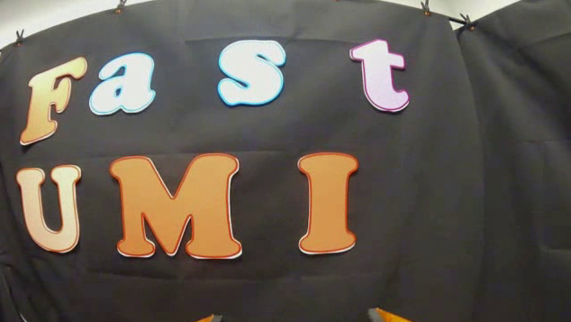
In the real scene, the spot at pixel 276,241 and the spot at pixel 310,69 are separated by 60.8 cm, point to point.
The camera sees the spot at pixel 180,121 at a depth of 83.6 cm.
The distance between the lens and the spot at pixel 322,144 is 85.8 cm.
The spot at pixel 253,119 has a depth from the camera of 85.1 cm.
In this photo, of the spot at pixel 276,241 and the spot at pixel 422,18, the more distant one is the spot at pixel 422,18.
Judging by eye, the spot at pixel 299,315 is 78.1 cm from the camera.
The spot at pixel 253,119 and the spot at pixel 180,121 are 21.8 cm apart.
From the lens, the spot at pixel 310,69 is about 88.9 cm away.
